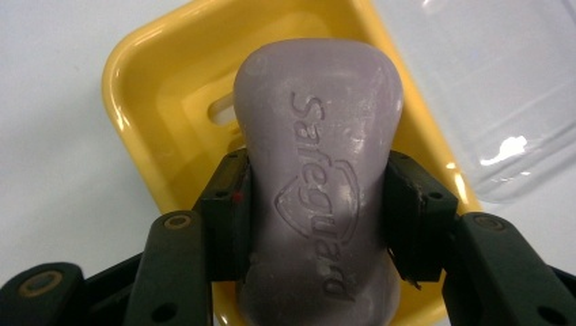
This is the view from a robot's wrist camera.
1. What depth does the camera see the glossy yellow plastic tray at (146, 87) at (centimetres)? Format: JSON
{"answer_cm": 10.5}
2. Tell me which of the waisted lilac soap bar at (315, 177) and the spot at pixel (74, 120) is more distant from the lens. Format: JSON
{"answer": "spot at pixel (74, 120)"}
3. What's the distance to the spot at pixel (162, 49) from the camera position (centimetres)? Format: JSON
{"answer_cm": 10.1}
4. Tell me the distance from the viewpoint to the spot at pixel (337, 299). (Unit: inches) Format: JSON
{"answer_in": 2.9}
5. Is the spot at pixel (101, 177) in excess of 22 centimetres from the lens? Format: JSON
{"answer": false}
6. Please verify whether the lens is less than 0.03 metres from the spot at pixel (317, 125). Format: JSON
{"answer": false}
